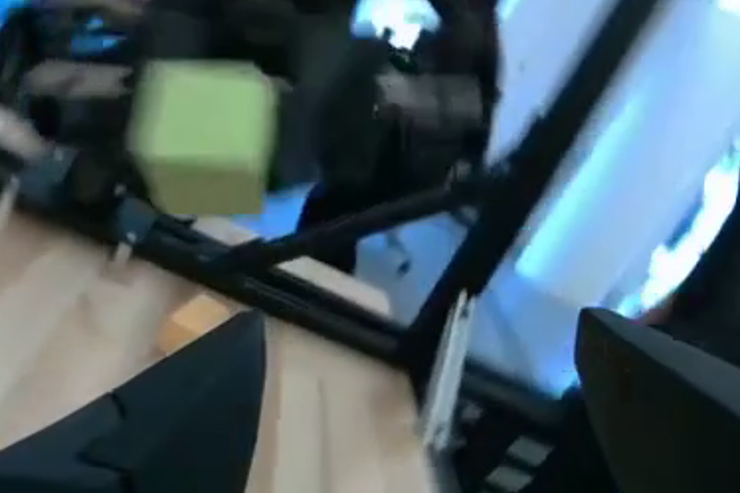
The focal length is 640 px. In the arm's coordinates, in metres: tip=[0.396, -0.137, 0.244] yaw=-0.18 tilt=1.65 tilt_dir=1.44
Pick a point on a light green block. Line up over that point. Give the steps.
Light green block: pixel (204, 125)
Where the gripper would land: below the image
Error right in the image ≈ -0.058 m
Error up in the image ≈ 0.056 m
Image right, in the arm's axes = (cos(yaw), sin(yaw)) = (cos(-0.18), sin(-0.18)) = (0.984, -0.179)
Image up, in the arm's axes = (-sin(yaw), cos(yaw)) = (0.179, 0.984)
Move = error right × image right + error up × image up = -0.058 × (0.984, -0.179) + 0.056 × (0.179, 0.984) = (-0.047, 0.065) m
Target = tip + move = (0.396, -0.137) + (-0.047, 0.065) = (0.349, -0.072) m
Length of the move = √((-0.047)² + 0.065²) = 0.080 m
Lined up before the move (within 0.02 m)? 0.080 ≥ 0.02, so no
